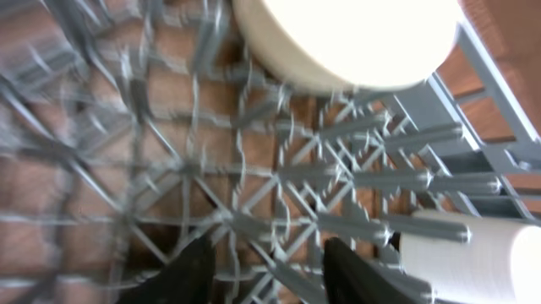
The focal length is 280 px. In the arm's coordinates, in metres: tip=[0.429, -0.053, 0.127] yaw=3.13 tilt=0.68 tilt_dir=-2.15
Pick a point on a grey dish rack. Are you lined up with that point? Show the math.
Grey dish rack: pixel (279, 194)
Going straight down, the gripper lands at: (204, 216)
Offset right in the picture ≈ 0.063 m
Offset up in the picture ≈ 0.016 m
Picture right, in the arm's axes = (cos(yaw), sin(yaw)) = (cos(3.13), sin(3.13)) = (-1.000, 0.012)
Picture up, in the arm's axes = (-sin(yaw), cos(yaw)) = (-0.012, -1.000)
Move = offset right × picture right + offset up × picture up = 0.063 × (-1.000, 0.012) + 0.016 × (-0.012, -1.000) = (-0.063, -0.015) m
Target = tip + move = (0.429, -0.053) + (-0.063, -0.015) = (0.366, -0.068) m
Length of the move = √((-0.063)² + (-0.015)²) = 0.065 m
Lined up (within 0.02 m)? 0.065 ≥ 0.02, so no
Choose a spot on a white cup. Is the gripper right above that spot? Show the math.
White cup: pixel (473, 252)
Going straight down, the gripper lands at: (204, 216)
Offset right in the picture ≈ 0.182 m
Offset up in the picture ≈ -0.026 m
Picture right, in the arm's axes = (cos(yaw), sin(yaw)) = (cos(3.13), sin(3.13)) = (-1.000, 0.012)
Picture up, in the arm's axes = (-sin(yaw), cos(yaw)) = (-0.012, -1.000)
Move = offset right × picture right + offset up × picture up = 0.182 × (-1.000, 0.012) + (-0.026) × (-0.012, -1.000) = (-0.182, 0.028) m
Target = tip + move = (0.429, -0.053) + (-0.182, 0.028) = (0.247, -0.025) m
Length of the move = √((-0.182)² + 0.028²) = 0.184 m
Lined up (within 0.02 m)? 0.184 ≥ 0.02, so no
